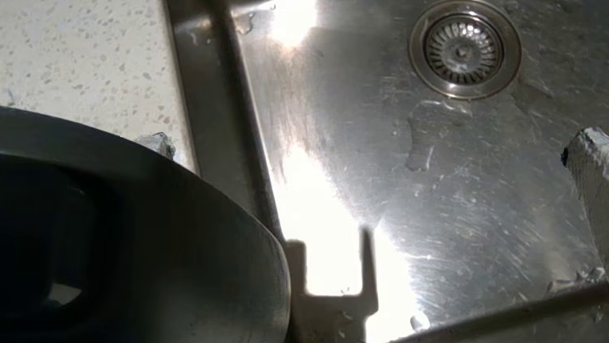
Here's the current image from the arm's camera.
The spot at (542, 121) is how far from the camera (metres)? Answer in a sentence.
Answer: The distance between the camera and the spot at (542, 121) comes out to 0.490 meters.
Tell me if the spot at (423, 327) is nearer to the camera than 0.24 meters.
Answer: No
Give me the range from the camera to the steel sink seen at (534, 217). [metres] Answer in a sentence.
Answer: The depth of the steel sink seen at (534, 217) is 0.470 meters.
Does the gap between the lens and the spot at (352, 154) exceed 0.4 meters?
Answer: Yes
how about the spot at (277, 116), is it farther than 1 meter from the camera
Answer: No
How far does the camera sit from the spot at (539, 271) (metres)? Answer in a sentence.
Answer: The range from the camera to the spot at (539, 271) is 0.460 meters.
